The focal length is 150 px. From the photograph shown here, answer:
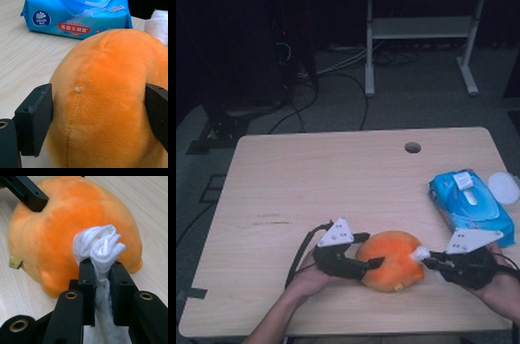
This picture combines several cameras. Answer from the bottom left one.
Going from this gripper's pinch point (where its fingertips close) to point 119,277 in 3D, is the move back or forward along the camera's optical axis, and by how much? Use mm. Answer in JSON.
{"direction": "back", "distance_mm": 34}

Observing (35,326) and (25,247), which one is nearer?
(35,326)

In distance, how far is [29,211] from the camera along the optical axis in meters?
0.150

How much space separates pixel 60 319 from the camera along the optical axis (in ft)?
0.177

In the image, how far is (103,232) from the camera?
0.101m

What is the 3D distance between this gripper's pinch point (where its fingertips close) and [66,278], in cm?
2.5

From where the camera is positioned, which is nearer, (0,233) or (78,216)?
(78,216)

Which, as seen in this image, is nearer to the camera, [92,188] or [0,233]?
[92,188]

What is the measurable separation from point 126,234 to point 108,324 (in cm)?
7.6

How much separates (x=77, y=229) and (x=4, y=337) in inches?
3.31

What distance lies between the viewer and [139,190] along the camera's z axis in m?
0.294

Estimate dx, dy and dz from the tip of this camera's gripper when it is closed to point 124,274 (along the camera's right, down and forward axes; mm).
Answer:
(12, 1, -32)

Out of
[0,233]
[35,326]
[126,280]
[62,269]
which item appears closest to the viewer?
[35,326]

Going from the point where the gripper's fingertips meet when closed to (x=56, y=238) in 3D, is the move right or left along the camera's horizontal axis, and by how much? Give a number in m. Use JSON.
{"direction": "left", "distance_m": 0.031}

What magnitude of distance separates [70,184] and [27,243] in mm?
68

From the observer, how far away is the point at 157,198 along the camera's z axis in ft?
0.926

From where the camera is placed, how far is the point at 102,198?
12.9 centimetres

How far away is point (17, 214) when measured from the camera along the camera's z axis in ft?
0.512

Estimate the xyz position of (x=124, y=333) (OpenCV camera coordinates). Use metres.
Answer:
(0.021, 0.038, 0.079)

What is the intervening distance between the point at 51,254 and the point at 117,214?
62 mm

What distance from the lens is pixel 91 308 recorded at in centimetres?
7.4

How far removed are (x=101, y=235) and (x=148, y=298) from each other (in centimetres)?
5.0

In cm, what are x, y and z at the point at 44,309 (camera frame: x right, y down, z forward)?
(-4.4, 5.5, 17.1)

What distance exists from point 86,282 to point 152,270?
0.155 metres

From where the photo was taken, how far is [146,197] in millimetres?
282

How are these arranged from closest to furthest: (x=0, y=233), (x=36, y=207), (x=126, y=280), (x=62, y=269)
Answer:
(x=126, y=280) → (x=62, y=269) → (x=36, y=207) → (x=0, y=233)

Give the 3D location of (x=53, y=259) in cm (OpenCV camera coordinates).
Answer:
(-2.3, 0.0, 11.7)
